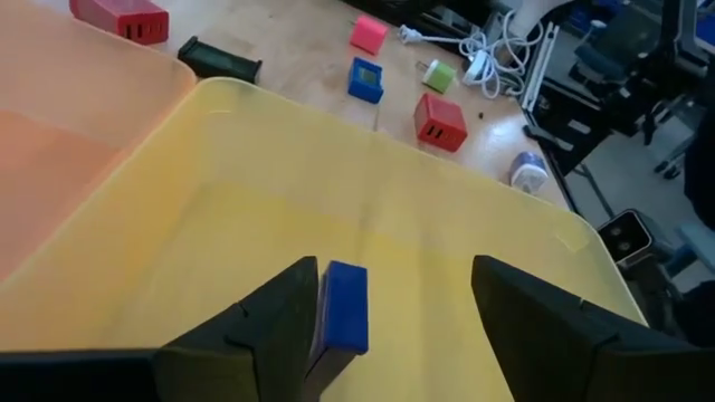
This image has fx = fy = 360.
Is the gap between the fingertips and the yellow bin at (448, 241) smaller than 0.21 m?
Yep.
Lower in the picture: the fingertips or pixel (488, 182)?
The fingertips.
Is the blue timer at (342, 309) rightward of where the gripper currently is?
Nope.
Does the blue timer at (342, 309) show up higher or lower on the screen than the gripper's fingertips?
Lower.
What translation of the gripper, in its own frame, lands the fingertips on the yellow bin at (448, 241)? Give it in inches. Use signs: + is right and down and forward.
(2.0, 2.2, 5.3)
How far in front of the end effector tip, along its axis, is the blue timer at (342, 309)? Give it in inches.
0.3
